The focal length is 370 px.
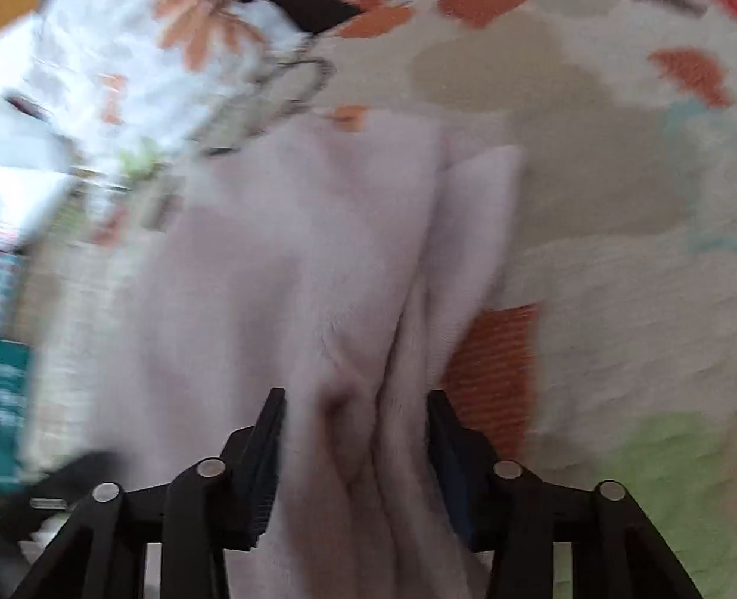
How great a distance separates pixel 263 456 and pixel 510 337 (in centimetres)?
10.6

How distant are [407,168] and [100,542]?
178 millimetres

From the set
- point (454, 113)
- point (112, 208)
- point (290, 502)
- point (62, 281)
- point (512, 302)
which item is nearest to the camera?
point (290, 502)

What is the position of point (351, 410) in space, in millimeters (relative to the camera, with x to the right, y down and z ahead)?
(-5, 34, 109)

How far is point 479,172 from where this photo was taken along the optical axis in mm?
148

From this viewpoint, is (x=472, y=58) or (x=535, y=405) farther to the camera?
(x=472, y=58)

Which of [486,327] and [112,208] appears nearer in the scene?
[486,327]

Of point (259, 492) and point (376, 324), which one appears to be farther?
point (376, 324)

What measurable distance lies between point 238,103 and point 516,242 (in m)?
0.35

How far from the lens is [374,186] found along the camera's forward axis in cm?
16.5

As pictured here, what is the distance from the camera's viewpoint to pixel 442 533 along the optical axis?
0.301 feet

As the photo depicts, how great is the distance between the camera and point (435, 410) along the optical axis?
0.321 feet

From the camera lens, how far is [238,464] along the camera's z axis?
0.253ft

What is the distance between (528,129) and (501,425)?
0.15 metres

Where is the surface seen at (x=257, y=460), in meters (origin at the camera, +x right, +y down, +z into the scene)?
(-0.027, 0.039, 0.080)

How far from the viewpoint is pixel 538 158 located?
0.532 ft

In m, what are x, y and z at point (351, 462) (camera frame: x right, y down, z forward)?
(-0.005, 0.051, 0.107)

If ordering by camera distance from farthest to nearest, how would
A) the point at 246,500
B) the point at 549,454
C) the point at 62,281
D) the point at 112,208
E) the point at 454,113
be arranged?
the point at 62,281, the point at 112,208, the point at 454,113, the point at 549,454, the point at 246,500

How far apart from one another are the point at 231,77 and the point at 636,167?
15.84 inches

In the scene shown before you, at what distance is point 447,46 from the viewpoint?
0.22 meters

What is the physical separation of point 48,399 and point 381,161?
590 millimetres

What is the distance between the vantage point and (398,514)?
0.326 ft

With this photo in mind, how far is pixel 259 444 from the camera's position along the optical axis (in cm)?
8.5
